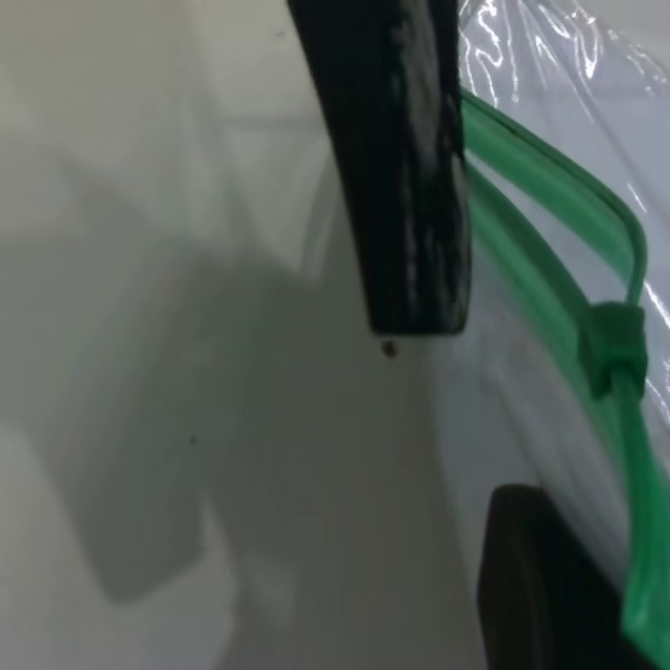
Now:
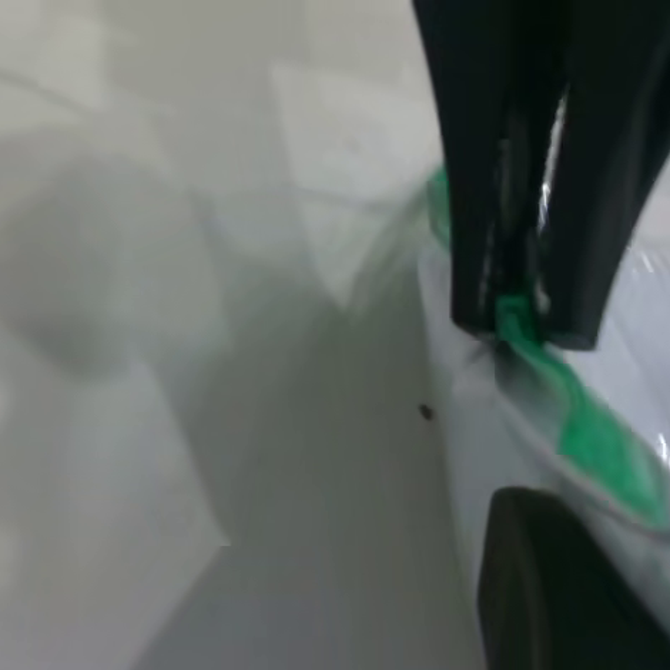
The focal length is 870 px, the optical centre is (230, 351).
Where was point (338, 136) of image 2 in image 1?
[256, 20]
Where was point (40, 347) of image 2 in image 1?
out of view
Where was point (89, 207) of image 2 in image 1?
out of view
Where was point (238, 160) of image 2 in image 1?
[138, 71]
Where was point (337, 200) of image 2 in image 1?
[261, 100]
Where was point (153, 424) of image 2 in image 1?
[64, 419]
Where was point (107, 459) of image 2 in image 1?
[10, 475]
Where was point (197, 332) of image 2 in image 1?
[108, 295]
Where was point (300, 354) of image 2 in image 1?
[232, 299]
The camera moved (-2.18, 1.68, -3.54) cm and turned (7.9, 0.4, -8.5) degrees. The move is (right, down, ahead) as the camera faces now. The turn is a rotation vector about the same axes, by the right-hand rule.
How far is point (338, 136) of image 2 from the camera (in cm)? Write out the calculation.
Match in image 1: (256, 20)
Lens distortion: small
With the camera's turn undone = (256, 20) rotated by (-7.9, -0.4, 8.5) degrees = (287, 158)
Shift in x = 287 − 338 = -51 px
Pixels from centre = 287 − 230 = 57 px
Depth = (focal length × move right − pixels from centre × move ahead) ÷ shift = (870 × (-2.18) − 57 × (-3.54)) ÷ (-51) = (-1896.6 − (-201.78)) ÷ (-51) = -1694.82 ÷ (-51) = 33.2 cm
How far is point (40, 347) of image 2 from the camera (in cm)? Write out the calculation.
Match in image 1: out of view, so can't triangulate
Depth ≈ 22.6 cm
